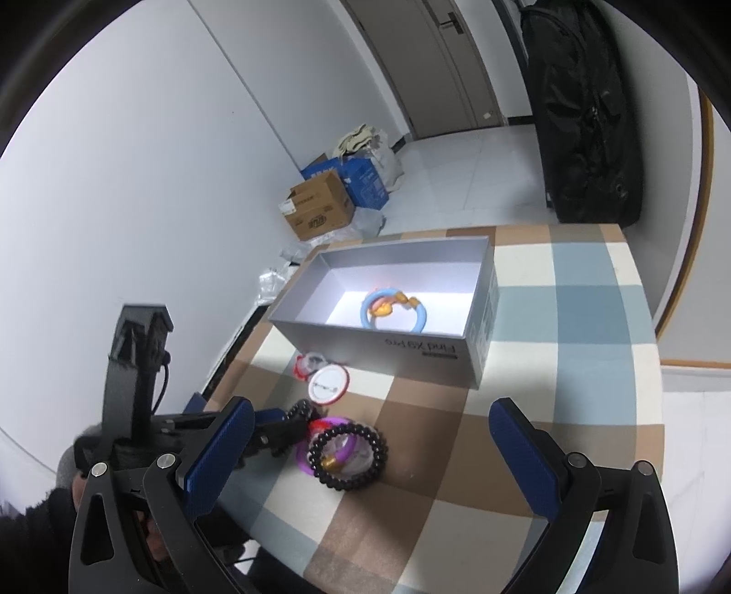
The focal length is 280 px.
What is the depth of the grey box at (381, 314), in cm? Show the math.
True span ≈ 11.4 cm
Opposite edges: (373, 371), (393, 241)
Span in the image = √((393 − 373)² + (371 − 241)²) = 132 px
Distance from the camera = focal length × true span / span in the image = 280 × 11.4 / 132 = 24.2 cm
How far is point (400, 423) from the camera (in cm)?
19.5
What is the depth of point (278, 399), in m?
0.26
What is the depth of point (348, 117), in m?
1.55
